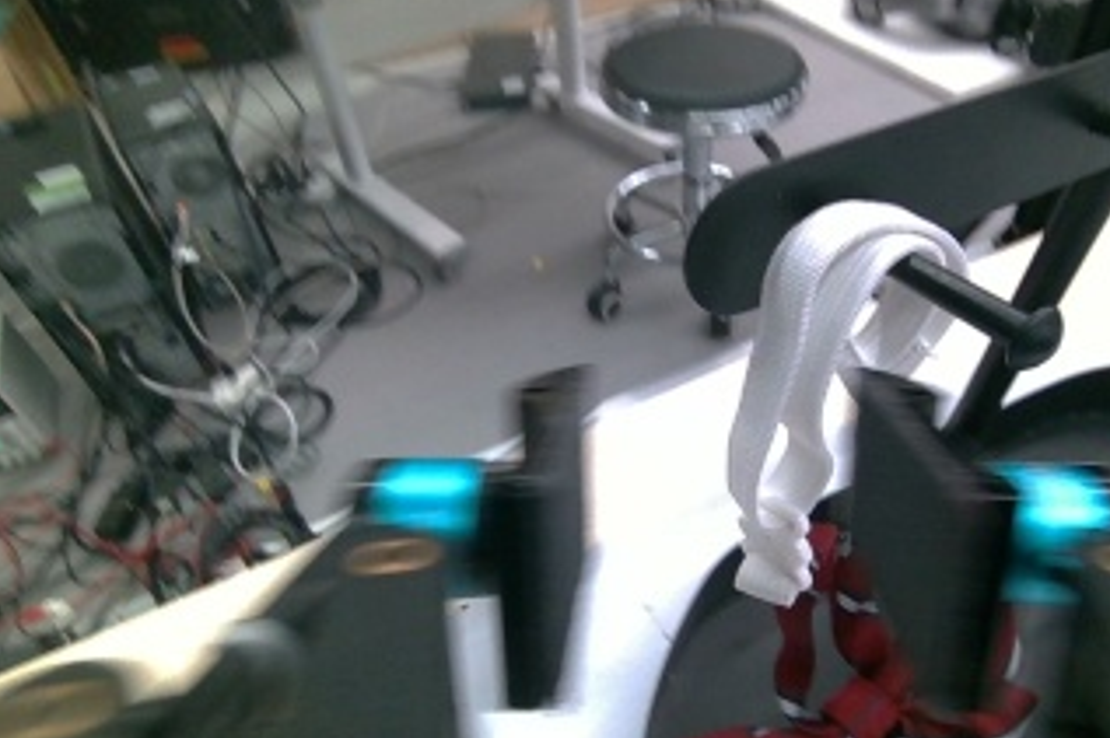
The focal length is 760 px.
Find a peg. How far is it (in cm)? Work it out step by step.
Location: (975, 306)
Endpoints: (893, 279), (1055, 346)
Size in pixels = √((1055 − 893)² + (346 − 279)²) = 175 px
Physical size ≈ 2.3 cm
Distance = focal length × physical size ÷ size in pixels = 760 × 2.3 ÷ 175 = 10.0 cm
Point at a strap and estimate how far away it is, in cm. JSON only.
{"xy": [800, 410], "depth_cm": 9.8}
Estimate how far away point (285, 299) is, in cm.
145.9
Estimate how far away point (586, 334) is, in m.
1.401
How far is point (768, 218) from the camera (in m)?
0.121
